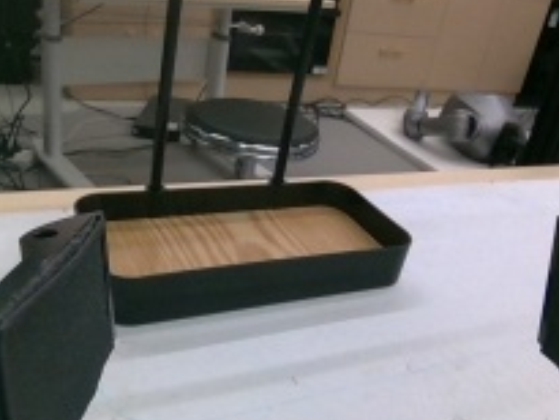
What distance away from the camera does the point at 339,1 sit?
2.96 meters

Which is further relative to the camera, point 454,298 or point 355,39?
point 355,39

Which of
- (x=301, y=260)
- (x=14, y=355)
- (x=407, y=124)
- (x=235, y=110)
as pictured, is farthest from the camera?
(x=407, y=124)

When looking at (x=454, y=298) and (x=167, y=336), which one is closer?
(x=167, y=336)

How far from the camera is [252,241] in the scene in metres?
0.40

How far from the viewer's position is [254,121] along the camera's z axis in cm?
136.6

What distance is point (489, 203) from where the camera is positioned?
0.55 metres

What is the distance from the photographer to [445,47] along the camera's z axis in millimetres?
3341

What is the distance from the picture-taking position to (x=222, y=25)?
2073mm

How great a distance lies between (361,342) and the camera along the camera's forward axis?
13.14 inches

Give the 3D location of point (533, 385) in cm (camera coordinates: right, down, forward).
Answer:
(13.9, 9.6, 32.3)

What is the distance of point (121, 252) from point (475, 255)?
26.2 cm

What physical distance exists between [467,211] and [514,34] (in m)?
3.35

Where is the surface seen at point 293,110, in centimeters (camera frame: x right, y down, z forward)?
(1.0, -7.0, 42.2)

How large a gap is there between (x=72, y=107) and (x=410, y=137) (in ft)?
5.12

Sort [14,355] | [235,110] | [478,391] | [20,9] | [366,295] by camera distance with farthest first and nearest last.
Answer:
[20,9] → [235,110] → [366,295] → [478,391] → [14,355]

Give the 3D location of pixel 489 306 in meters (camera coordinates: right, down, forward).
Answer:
(0.137, 0.063, 0.388)

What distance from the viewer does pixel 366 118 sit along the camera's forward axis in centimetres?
302.7

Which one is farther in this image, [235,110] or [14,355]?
[235,110]

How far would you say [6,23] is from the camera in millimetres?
2543

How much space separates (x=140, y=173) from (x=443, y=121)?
146.5 cm

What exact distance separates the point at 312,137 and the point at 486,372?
1.05 metres

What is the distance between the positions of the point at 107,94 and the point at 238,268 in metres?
2.55
